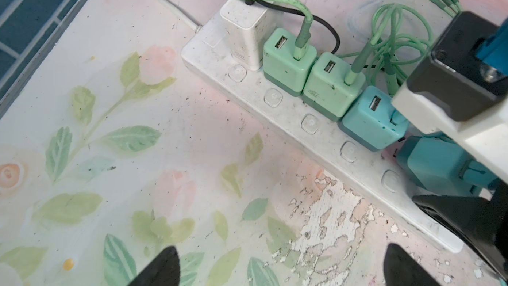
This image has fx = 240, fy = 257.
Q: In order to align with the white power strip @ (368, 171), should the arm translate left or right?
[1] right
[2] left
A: [1] right
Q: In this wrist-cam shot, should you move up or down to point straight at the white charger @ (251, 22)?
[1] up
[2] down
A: [1] up
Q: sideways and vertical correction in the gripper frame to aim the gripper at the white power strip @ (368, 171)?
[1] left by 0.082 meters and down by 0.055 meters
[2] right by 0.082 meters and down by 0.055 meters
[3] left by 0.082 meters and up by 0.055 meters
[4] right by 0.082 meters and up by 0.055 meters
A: [2] right by 0.082 meters and down by 0.055 meters
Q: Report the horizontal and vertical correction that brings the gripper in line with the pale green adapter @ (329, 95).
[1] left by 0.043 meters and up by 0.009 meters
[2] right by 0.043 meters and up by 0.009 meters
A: [2] right by 0.043 meters and up by 0.009 meters
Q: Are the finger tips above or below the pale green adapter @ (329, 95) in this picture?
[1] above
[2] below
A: [2] below
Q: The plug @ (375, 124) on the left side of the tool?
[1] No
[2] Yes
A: [1] No
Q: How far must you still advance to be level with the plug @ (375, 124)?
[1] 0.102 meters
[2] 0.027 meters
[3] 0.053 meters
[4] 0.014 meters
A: [1] 0.102 meters
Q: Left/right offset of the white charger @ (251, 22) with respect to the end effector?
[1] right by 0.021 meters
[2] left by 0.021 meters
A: [2] left by 0.021 meters
